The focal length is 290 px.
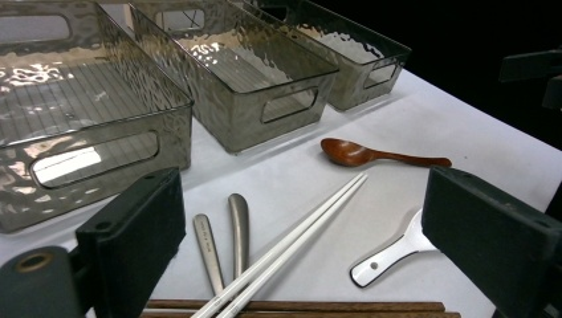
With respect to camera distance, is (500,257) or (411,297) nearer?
(500,257)

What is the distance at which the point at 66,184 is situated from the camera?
209mm

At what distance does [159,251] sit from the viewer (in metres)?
0.08

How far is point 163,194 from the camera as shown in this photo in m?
0.08

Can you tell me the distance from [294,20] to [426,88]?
0.29 m

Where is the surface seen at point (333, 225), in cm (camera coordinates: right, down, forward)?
(5.0, 6.3, 27.3)

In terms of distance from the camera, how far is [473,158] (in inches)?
16.04

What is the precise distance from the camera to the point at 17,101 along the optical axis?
1.001 feet

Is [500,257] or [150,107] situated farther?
[150,107]

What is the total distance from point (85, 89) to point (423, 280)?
41.6 centimetres

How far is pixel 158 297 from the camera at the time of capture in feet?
0.65

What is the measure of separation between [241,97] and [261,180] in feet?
0.28

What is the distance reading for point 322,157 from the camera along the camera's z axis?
34.4 centimetres

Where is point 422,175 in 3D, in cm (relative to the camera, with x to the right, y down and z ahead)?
(17.5, 2.0, 35.6)

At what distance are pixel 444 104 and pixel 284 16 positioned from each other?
352 mm

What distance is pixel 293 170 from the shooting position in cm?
31.7

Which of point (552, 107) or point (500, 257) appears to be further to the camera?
point (552, 107)

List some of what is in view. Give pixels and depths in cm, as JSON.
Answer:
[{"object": "white ceramic spoon", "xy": [387, 255], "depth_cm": 25.1}, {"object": "brown chopsticks", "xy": [298, 306], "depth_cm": 20.0}, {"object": "white chopsticks", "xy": [298, 228], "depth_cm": 26.1}]
